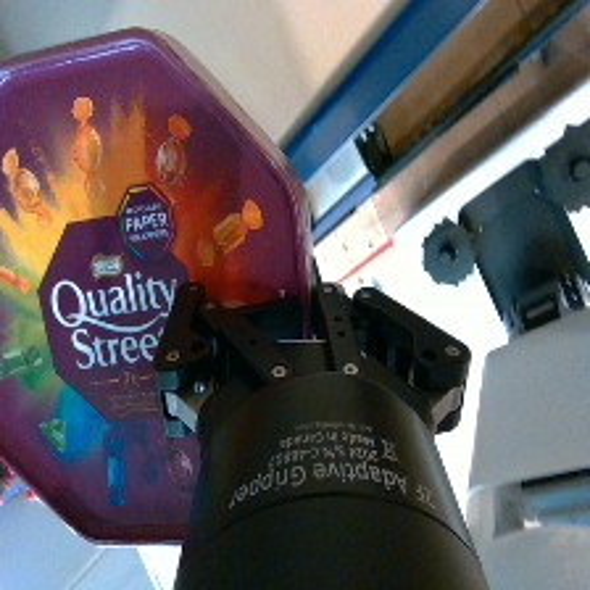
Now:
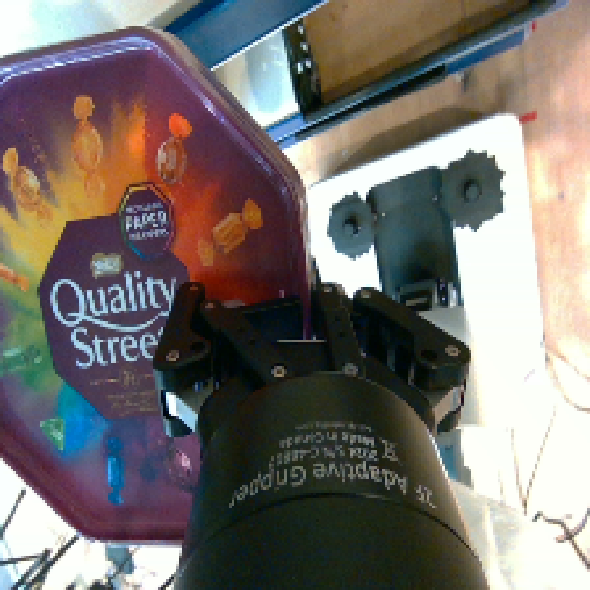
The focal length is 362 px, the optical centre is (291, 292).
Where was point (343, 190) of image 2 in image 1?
[432, 221]
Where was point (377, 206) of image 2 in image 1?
[472, 223]
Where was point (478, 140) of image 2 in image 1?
[576, 112]
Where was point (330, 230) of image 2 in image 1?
[426, 265]
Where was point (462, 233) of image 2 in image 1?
[579, 217]
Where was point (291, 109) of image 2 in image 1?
[364, 170]
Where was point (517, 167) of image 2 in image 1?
out of view
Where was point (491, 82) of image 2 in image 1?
[578, 42]
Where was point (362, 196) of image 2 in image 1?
[453, 219]
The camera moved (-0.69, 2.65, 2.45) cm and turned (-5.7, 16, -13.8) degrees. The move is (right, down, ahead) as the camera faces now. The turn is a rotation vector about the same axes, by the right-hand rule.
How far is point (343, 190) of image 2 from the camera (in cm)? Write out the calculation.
Match in image 1: (432, 221)
Lens distortion: too large to triangulate
Depth ≈ 91.1 cm
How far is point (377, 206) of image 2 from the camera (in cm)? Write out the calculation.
Match in image 1: (472, 223)
Lens distortion: too large to triangulate
Depth ≈ 89.9 cm
